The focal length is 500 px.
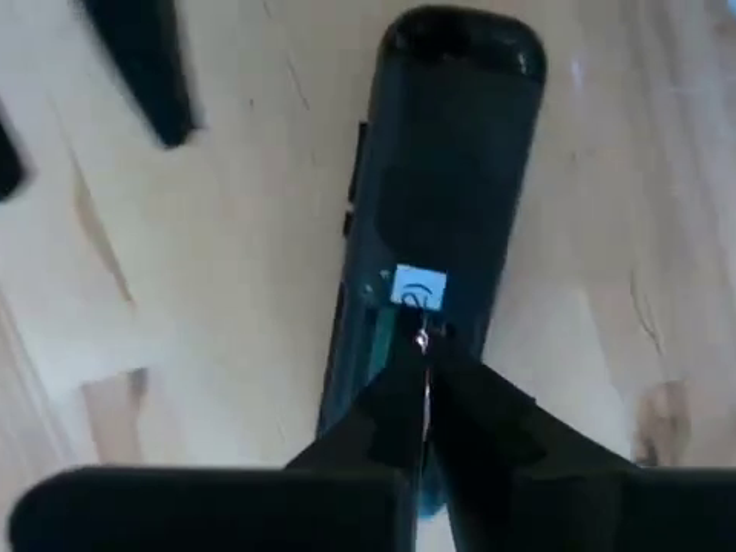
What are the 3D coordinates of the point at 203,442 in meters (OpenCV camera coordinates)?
(-0.053, 0.054, 0.163)

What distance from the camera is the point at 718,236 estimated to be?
126 mm

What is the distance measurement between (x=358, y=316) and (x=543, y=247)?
0.177 ft

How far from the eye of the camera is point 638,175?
0.127 m

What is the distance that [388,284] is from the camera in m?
0.123

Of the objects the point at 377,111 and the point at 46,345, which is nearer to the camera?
the point at 377,111

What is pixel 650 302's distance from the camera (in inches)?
5.20

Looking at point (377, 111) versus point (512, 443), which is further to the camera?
point (377, 111)

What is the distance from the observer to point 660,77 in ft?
0.400

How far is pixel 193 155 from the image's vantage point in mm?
146

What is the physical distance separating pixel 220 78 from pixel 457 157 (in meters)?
0.072

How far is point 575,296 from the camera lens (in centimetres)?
13.5

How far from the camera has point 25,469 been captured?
176mm

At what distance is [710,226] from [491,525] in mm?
105

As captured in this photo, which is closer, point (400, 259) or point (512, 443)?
point (512, 443)

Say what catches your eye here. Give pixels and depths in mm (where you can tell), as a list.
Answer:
- battery (420, 341)
- black remote (440, 200): 118 mm

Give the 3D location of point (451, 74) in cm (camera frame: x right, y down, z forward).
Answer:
(1.9, -4.6, 11.4)

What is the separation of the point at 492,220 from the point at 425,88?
0.034 m
